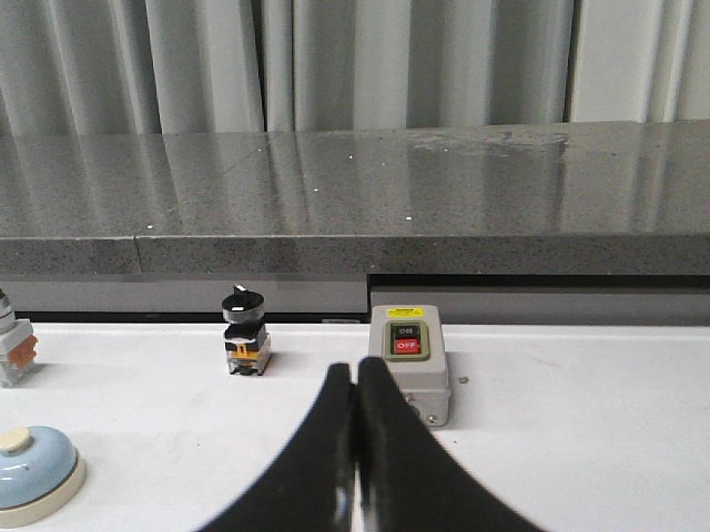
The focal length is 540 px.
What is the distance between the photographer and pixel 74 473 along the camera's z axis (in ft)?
1.166

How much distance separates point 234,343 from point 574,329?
31.3cm

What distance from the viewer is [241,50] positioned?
3.413ft

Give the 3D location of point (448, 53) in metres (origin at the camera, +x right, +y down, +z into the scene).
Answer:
(0.192, -0.393, 1.082)

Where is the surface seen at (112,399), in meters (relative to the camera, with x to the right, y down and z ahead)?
(-0.194, 0.119, 0.448)

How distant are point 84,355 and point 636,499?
18.02 inches

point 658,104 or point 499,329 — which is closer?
point 499,329

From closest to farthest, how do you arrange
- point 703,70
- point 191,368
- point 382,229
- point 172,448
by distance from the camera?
point 172,448
point 191,368
point 382,229
point 703,70

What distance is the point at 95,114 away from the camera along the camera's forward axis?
115.4 cm

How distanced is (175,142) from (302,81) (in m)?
0.267

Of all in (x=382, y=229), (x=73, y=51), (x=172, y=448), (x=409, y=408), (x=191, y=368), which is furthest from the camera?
(x=73, y=51)

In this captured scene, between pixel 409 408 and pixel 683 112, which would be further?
pixel 683 112

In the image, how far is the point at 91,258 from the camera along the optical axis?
536mm

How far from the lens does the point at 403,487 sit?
2.71 inches

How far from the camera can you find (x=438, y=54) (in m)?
1.085

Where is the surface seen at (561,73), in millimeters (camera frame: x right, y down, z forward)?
(391, -334, 1024)

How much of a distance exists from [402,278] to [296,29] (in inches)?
26.36

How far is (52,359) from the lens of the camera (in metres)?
0.505

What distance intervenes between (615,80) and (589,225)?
632 mm

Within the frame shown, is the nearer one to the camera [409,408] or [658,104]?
[409,408]

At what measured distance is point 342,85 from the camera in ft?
3.649

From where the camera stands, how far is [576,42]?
1.001 metres

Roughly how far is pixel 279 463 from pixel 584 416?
38.5 centimetres
